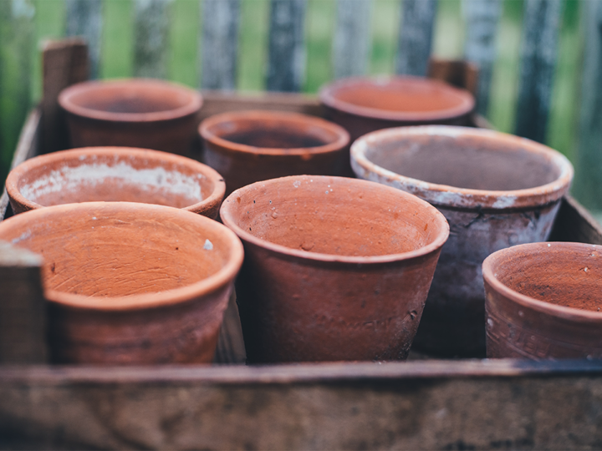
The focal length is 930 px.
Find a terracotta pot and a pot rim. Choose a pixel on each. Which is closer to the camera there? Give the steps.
Terracotta pot: pixel (473, 210), depth ~ 56.8 cm
Pot rim: pixel (334, 257), depth ~ 47.9 cm
Compare the depths: 47.9 < 56.8
Answer: pot rim
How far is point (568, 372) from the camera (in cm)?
45.4
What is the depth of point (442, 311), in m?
0.606
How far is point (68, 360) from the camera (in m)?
0.453
